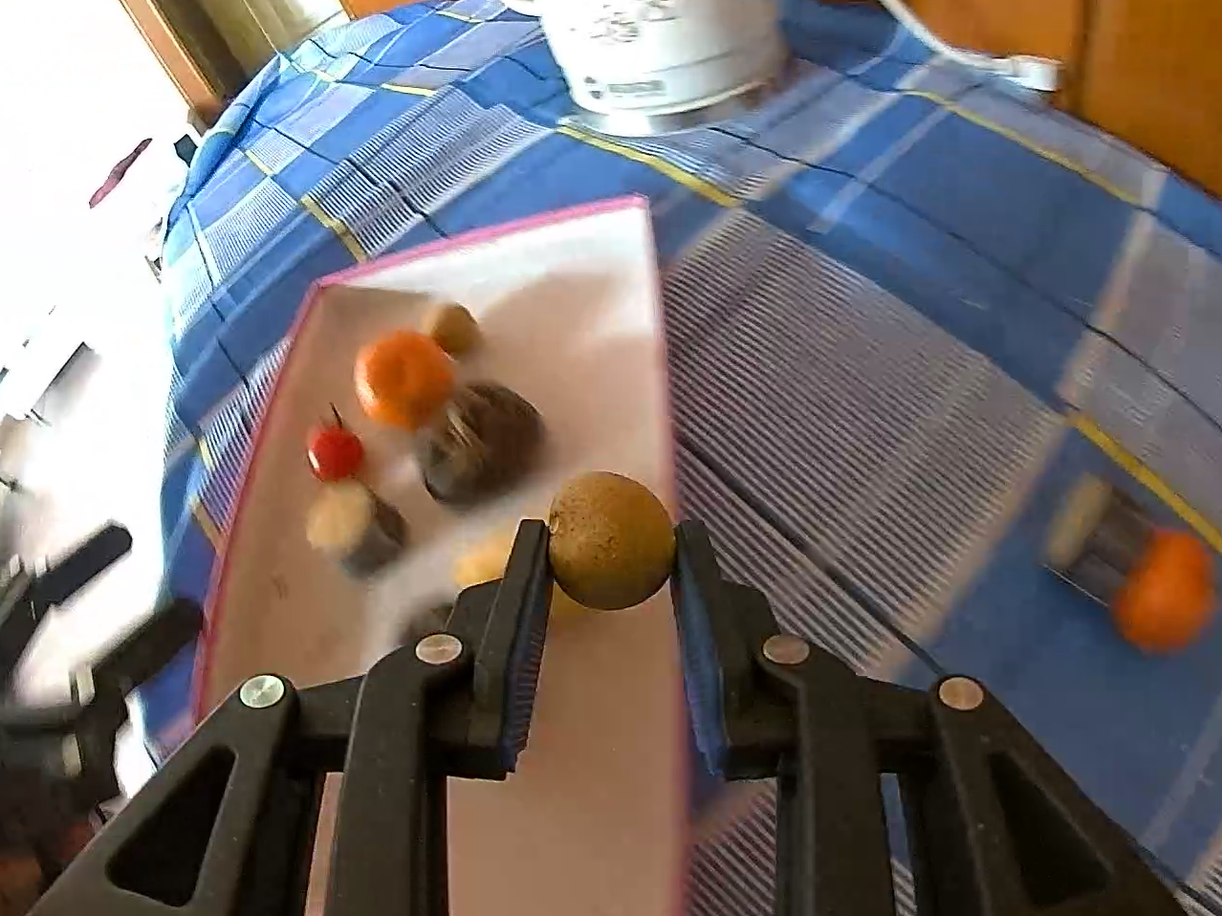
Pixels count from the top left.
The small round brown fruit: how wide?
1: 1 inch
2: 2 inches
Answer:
1: 1 inch
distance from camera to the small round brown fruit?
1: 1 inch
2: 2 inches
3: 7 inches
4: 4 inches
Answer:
4: 4 inches
